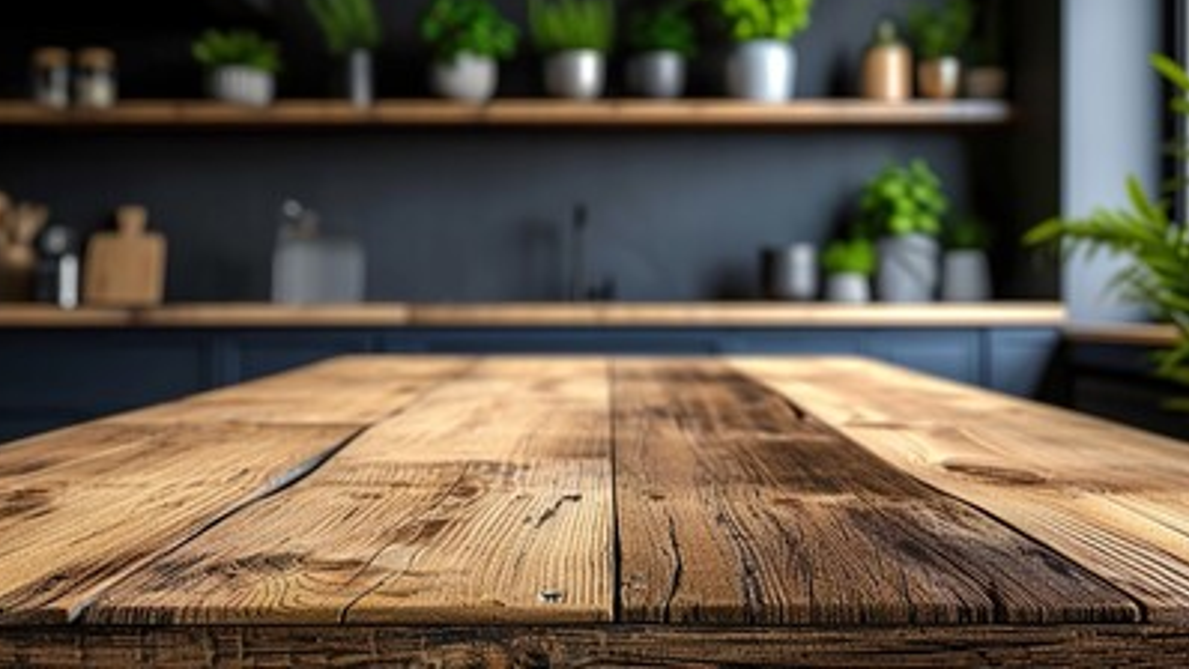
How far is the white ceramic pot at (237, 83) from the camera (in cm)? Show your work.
Edge pixels: (207, 79), (275, 91)
Real span ≈ 17.6 cm
Apparent span = sqrt((275 - 207)^2 + (91 - 79)^2) = 69 px
Focal length ≈ 1480 px
Distance = focal length * real span / apparent span = 1480 * 17.6 / 69 = 377.5 cm
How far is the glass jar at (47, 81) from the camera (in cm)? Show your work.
Edge pixels: (50, 46), (50, 108)
Real span ≈ 15.8 cm
Apparent span = 108 - 46 = 62 px
Distance = focal length * real span / apparent span = 1480 * 15.8 / 62 = 377.2 cm
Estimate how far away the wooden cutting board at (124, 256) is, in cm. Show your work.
Edge pixels: (124, 205), (124, 308)
Real span ≈ 27.1 cm
Apparent span = 308 - 205 = 103 px
Distance = focal length * real span / apparent span = 1480 * 27.1 / 103 = 389.4 cm
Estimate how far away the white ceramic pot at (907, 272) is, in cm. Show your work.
Edge pixels: (907, 233), (907, 303)
Real span ≈ 17.6 cm
Apparent span = 303 - 233 = 70 px
Distance = focal length * real span / apparent span = 1480 * 17.6 / 70 = 372.1 cm
